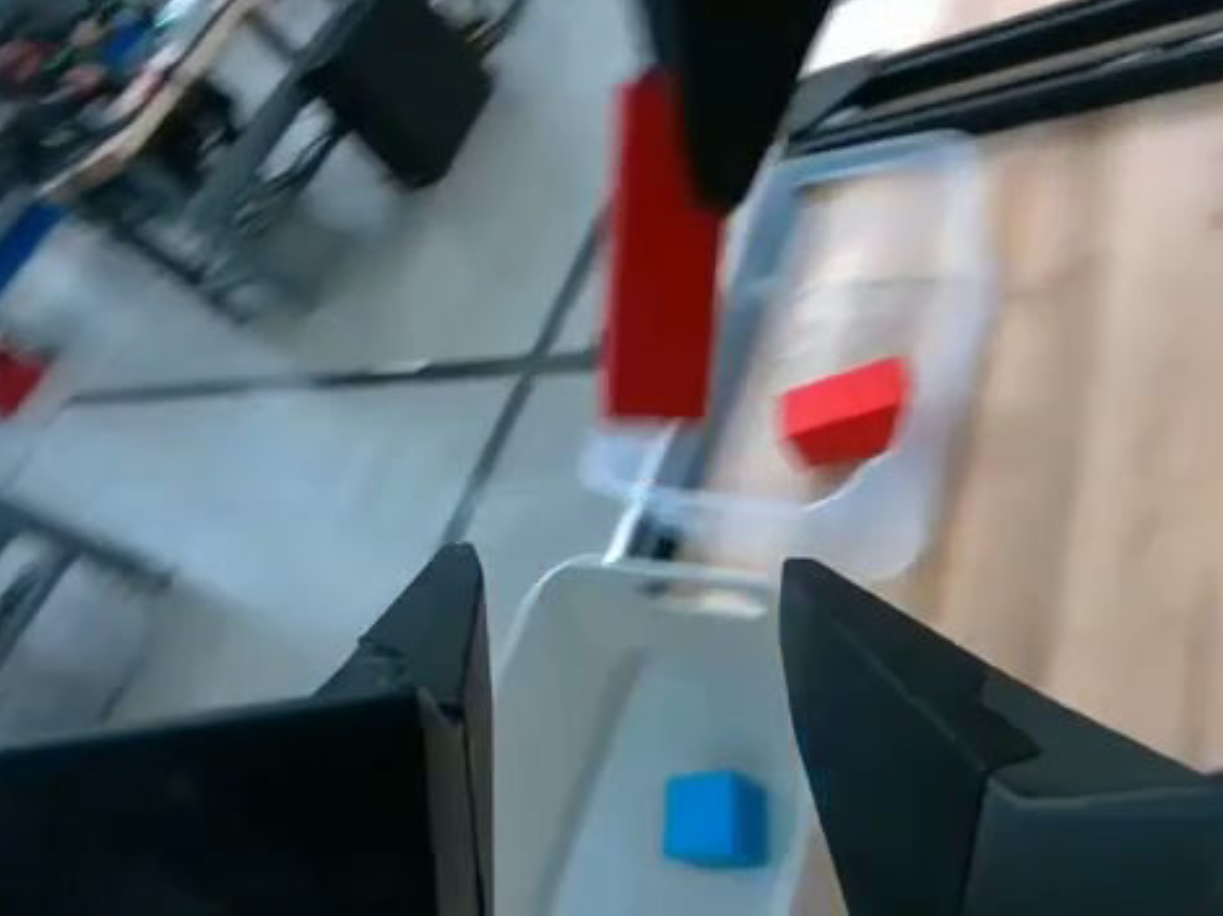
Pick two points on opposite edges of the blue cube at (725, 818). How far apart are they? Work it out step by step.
Actual span ≈ 4.0 cm
Edge pixels: (664, 818), (768, 818)
Span in pixels = 768 - 664 = 104 px
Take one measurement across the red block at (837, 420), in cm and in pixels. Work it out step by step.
Actual span ≈ 5.9 cm
Edge pixels: (783, 438), (907, 399)
Span in pixels = √((907 - 783)² + (438 - 399)²) = 130 px
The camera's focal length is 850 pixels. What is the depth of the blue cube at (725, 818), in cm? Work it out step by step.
Distance from the camera = focal length · actual span / span in pixels = 850 · 4.0 / 104 = 32.7 cm
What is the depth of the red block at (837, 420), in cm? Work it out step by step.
Distance from the camera = focal length · actual span / span in pixels = 850 · 5.9 / 130 = 38.6 cm
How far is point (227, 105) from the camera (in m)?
3.320
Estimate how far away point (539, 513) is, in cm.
191.1
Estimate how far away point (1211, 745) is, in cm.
26.7
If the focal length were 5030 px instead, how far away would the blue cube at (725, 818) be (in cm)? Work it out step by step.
Distance from the camera = focal length · actual span / span in pixels = 5030 · 4.0 / 104 = 193.5 cm
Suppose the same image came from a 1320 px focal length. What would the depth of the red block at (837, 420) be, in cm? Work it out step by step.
Distance from the camera = focal length · actual span / span in pixels = 1320 · 5.9 / 130 = 59.9 cm
